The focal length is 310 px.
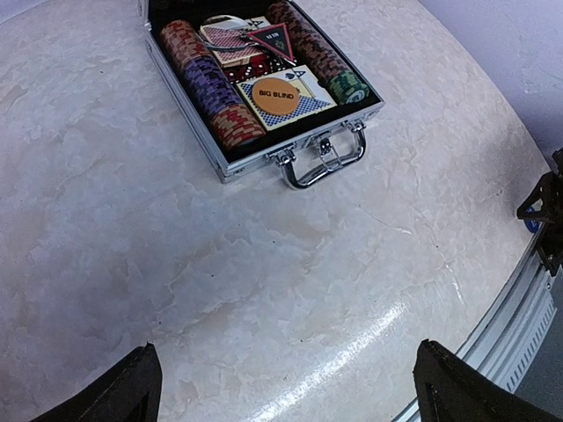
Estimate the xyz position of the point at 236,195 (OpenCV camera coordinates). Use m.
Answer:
(-0.042, -0.014, 0.281)

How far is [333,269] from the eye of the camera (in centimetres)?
28.1

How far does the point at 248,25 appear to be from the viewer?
0.320 meters

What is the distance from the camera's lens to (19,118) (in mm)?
245

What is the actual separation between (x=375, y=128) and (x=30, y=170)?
0.384m

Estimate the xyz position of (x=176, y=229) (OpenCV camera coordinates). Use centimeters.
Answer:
(-9.1, 1.5, 25.7)

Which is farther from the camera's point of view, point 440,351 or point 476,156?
point 476,156

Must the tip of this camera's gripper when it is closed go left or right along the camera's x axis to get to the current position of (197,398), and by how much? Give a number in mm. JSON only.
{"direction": "left", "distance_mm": 70}

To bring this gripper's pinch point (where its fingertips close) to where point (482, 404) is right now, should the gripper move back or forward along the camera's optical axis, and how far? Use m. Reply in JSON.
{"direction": "back", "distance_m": 0.041}

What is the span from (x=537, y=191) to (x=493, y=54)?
40.1 cm

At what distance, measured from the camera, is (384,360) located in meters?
0.263

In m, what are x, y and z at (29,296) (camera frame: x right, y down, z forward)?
(-0.220, 0.074, 0.200)

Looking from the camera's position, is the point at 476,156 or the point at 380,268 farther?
the point at 476,156

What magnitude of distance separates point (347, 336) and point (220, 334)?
0.373ft

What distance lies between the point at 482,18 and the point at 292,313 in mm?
730

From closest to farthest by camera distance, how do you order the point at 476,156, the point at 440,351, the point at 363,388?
1. the point at 440,351
2. the point at 363,388
3. the point at 476,156

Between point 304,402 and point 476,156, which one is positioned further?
point 476,156

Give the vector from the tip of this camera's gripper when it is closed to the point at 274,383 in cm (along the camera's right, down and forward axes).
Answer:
(-0.8, 9.3, 13.9)

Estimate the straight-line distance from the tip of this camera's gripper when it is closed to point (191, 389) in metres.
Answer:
0.170

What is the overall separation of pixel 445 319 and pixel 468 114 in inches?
13.13

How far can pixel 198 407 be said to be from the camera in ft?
0.693

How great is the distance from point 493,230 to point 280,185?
30.1 cm

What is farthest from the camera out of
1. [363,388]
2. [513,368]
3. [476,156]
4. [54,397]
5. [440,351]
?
[476,156]

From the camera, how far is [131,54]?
1.001 feet

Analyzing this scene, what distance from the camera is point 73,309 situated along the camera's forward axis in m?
0.210

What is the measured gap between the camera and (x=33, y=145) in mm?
242

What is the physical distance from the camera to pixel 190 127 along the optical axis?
287 millimetres
